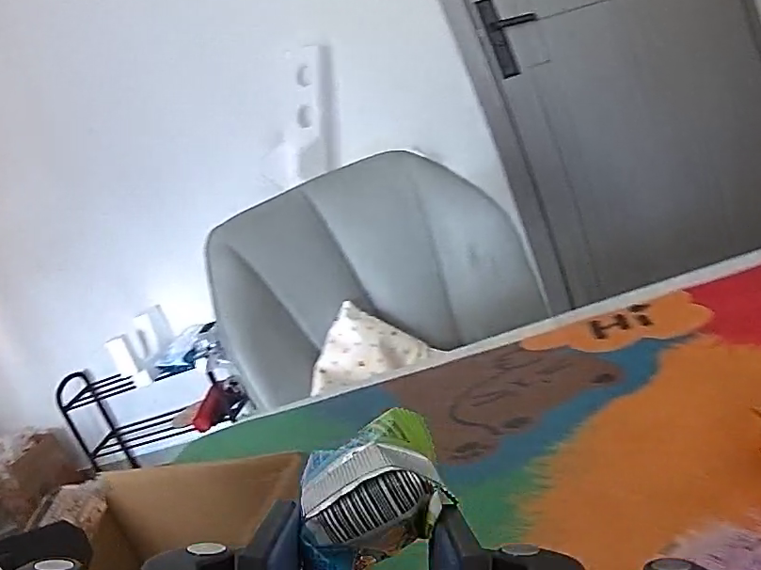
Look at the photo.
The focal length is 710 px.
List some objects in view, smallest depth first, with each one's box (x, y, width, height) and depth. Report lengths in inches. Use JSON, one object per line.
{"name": "white patterned pillow", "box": [311, 301, 127, 95], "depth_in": 38.2}
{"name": "gray chair", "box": [206, 150, 341, 258], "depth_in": 41.5}
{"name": "black metal rack", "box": [55, 372, 190, 100], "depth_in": 95.8}

